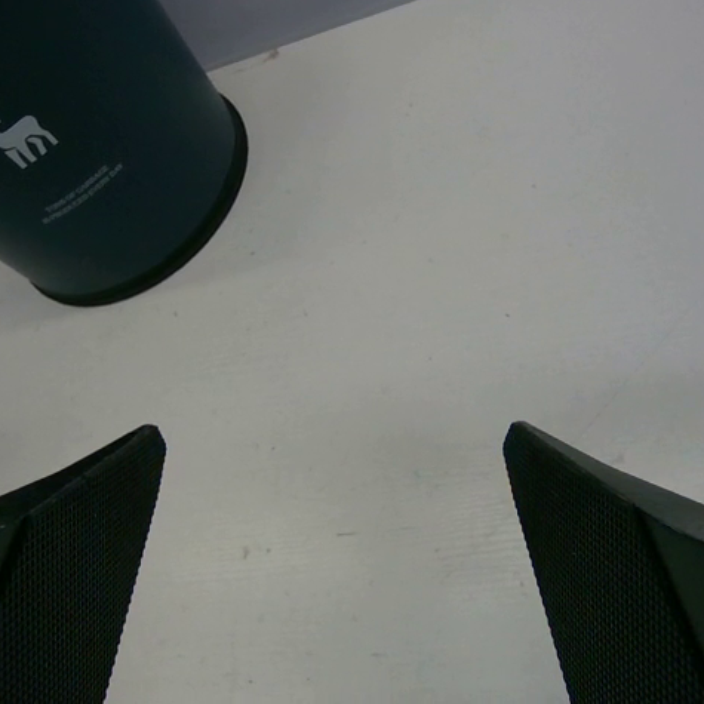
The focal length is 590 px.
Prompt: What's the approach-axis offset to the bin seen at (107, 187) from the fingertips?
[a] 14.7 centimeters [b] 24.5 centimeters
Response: [b] 24.5 centimeters

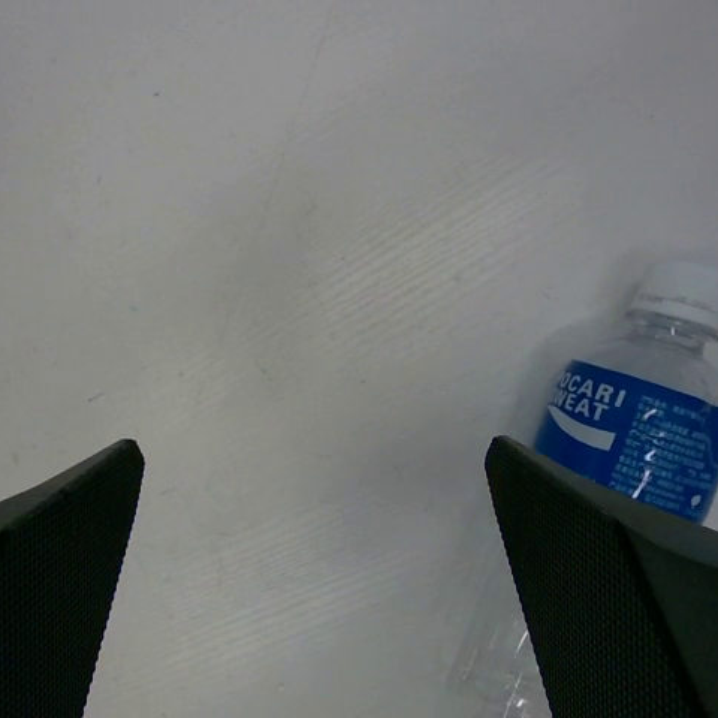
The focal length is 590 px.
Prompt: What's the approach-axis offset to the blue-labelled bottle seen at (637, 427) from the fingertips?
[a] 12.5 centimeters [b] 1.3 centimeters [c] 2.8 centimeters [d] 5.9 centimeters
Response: [c] 2.8 centimeters

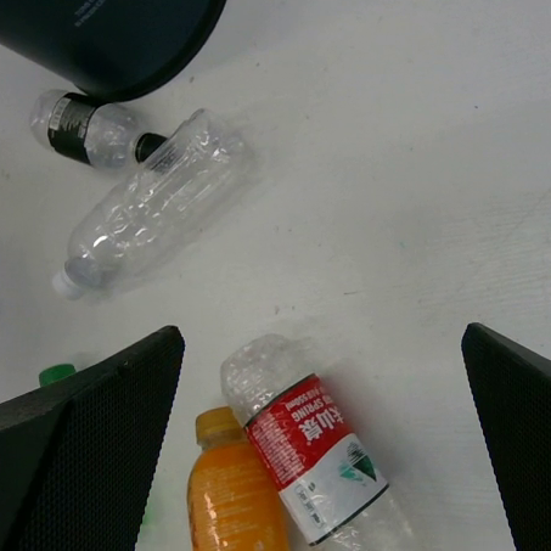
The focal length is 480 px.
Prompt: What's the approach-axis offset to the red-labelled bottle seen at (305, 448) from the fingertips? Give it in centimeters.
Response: 1.9 centimeters.

